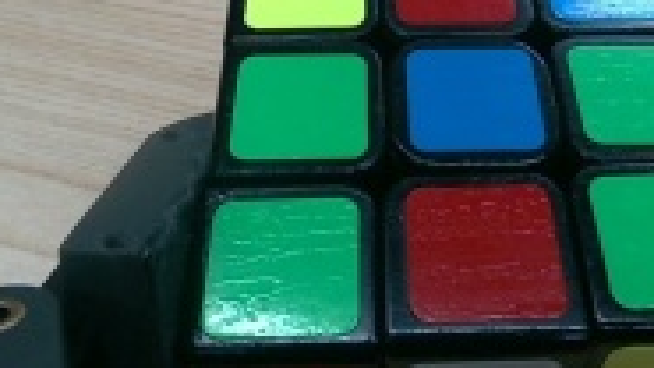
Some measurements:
Q: Along the viewing direction, how far away is the point at 242,189? [centimetres] Roughly is fine. Write numbers in words.
A: Seven centimetres
Q: How far does the point at 97,97 lie from the point of view of this shot? [centimetres] Roughly is fine. Write numbers in words.
A: Seventeen centimetres
Q: Is it the point at 489,267 or the point at 76,79 that's farther from the camera?
A: The point at 76,79
Q: Compare the depth of the point at 259,228 and the point at 26,51. Which is farther?
A: The point at 26,51
Q: What's the depth to the point at 118,86? [centimetres] Roughly is fine. Write numbers in words.
A: Seventeen centimetres
